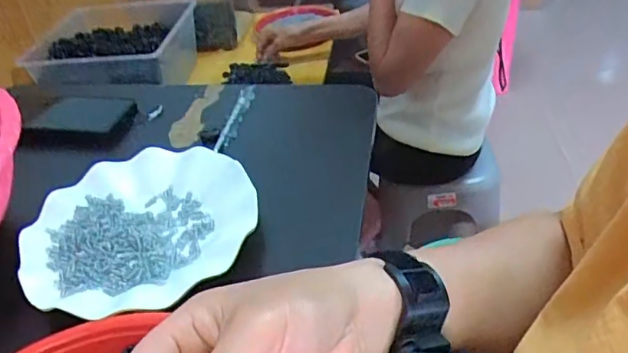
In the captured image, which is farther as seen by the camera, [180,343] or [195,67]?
[195,67]

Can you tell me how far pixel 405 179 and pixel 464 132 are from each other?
6.05 inches

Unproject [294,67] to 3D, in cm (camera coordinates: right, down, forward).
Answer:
(-4.5, -24.5, 115.0)

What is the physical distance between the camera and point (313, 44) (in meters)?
1.156

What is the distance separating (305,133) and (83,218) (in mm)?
298

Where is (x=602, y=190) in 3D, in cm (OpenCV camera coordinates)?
(17.5, 0.9, 31.3)

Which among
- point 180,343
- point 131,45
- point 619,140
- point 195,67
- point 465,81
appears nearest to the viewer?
point 180,343

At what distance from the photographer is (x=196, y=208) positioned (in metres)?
0.443

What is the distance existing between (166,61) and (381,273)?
3.145 feet

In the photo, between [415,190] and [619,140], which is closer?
[619,140]

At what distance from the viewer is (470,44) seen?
0.849 m

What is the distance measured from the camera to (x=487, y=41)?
860 millimetres

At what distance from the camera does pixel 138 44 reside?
3.388ft

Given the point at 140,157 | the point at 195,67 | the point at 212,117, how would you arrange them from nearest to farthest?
the point at 140,157
the point at 212,117
the point at 195,67

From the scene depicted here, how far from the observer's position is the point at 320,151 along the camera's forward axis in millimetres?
679

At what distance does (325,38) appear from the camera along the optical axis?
3.795ft

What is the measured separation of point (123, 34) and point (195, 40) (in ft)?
0.475

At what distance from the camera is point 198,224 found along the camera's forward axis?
425mm

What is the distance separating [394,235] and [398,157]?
0.183 m

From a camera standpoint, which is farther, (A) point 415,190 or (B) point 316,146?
(A) point 415,190

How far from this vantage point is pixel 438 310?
294mm

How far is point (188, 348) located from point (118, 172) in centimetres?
26.5

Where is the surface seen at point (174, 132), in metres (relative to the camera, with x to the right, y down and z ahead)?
(-0.149, -0.047, 0.546)
